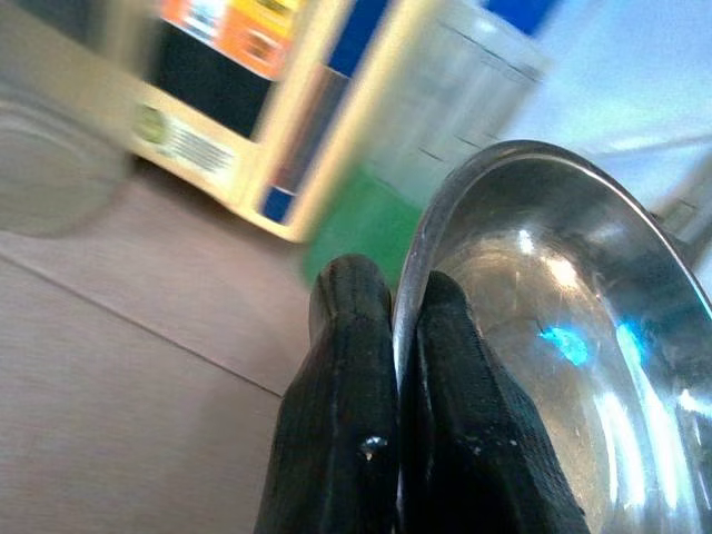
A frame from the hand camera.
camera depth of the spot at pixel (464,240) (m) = 0.148
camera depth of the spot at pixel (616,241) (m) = 0.169
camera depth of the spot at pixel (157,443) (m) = 0.158
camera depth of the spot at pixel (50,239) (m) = 0.206
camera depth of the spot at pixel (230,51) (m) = 0.211
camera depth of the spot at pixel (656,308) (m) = 0.175
